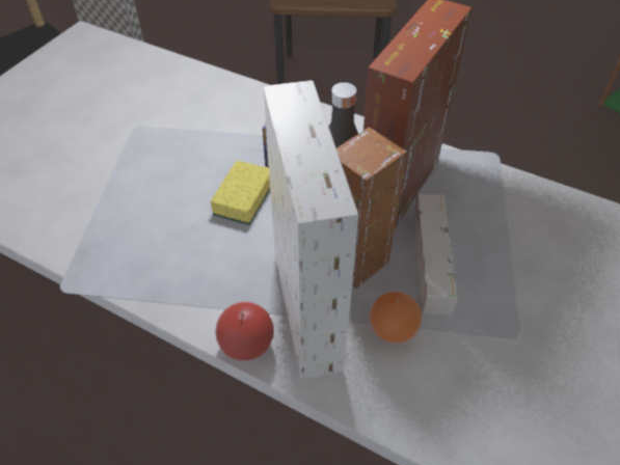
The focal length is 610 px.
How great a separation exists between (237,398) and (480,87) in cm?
163.7

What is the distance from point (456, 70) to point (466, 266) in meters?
0.280

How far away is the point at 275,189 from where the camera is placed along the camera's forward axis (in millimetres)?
713

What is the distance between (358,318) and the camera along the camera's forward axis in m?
0.831

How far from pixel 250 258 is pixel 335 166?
0.341 meters

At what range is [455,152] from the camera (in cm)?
104.1

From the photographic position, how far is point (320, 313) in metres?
0.663

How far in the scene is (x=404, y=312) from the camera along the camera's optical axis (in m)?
0.767

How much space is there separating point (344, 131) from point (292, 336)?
0.280 m

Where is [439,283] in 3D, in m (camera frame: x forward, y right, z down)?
(0.814, 0.171, 0.068)

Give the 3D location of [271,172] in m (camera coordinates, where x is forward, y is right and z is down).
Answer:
(0.735, -0.046, -0.072)

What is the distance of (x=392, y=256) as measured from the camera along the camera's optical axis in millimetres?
898

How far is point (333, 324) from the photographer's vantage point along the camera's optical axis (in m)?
0.686

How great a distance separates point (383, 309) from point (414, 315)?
3.9 centimetres

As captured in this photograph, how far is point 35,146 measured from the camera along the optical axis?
105.2 centimetres

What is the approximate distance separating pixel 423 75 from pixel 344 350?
0.341 meters

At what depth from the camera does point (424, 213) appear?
2.933 ft

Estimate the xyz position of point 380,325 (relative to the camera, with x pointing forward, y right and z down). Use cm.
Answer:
(77.3, 8.9, 11.6)
